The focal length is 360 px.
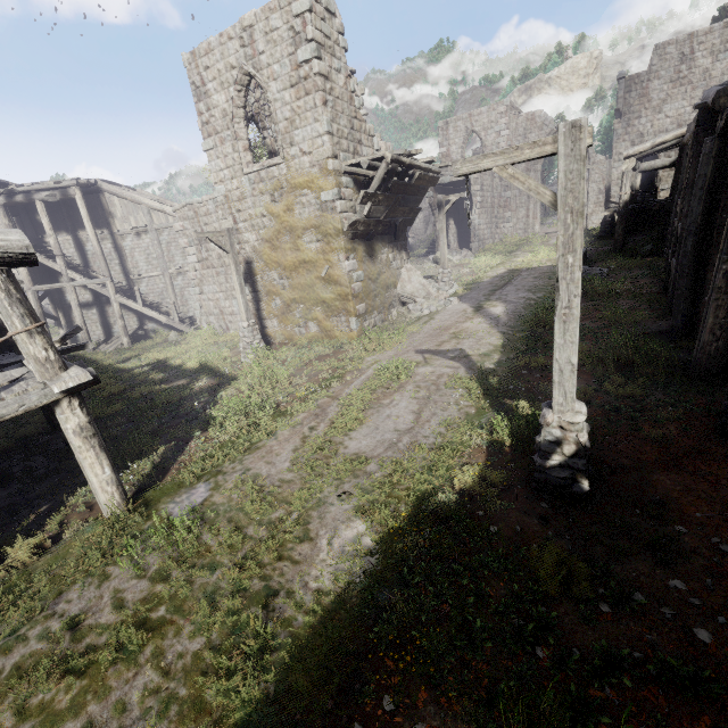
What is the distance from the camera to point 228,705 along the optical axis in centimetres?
341

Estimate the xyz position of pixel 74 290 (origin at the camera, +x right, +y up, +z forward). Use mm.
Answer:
(-17919, 4541, 22531)

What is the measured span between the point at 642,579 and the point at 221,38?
60.5 feet

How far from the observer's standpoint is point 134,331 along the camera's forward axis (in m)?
24.6

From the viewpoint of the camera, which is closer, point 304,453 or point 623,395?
point 304,453

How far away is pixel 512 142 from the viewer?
97.9 feet

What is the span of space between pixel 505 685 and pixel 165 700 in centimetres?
316

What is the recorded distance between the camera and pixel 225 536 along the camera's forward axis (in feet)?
17.8

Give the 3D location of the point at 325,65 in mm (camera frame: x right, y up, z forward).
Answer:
(-1248, 9780, 11922)

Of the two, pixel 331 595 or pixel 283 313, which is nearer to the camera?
pixel 331 595

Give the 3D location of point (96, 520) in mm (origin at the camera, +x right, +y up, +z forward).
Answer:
(-4778, -2790, 6492)

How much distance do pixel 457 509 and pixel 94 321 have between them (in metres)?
28.5

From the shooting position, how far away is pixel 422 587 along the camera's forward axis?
13.9ft

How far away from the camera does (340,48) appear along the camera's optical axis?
12.7m

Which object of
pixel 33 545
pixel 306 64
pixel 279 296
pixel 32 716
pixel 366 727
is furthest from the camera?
pixel 279 296

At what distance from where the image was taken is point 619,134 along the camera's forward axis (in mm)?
26328

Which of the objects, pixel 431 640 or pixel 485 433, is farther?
pixel 485 433

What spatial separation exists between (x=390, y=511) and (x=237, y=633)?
2435mm

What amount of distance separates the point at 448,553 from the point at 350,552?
4.21ft

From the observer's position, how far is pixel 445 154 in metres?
32.8

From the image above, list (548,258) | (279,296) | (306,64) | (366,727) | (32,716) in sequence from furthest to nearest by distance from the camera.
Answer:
(548,258)
(279,296)
(306,64)
(32,716)
(366,727)

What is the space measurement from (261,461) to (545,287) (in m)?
14.9

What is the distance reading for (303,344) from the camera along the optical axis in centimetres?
1517
